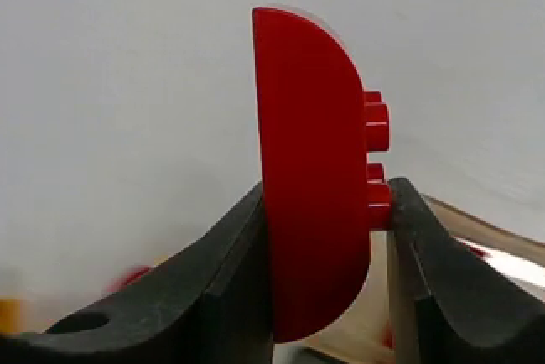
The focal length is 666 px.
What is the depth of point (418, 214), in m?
0.12
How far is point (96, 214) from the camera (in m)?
0.39
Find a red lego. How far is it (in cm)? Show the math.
Location: (311, 172)
Edges: (316, 23), (337, 320)
Span in the image = sqrt((337 - 316)^2 + (320 - 23)^2) = 298 px
Real span ≈ 5.7 cm
Distance = focal length * real span / span in the image = 666 * 5.7 / 298 = 12.7 cm
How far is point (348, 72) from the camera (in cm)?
12.0
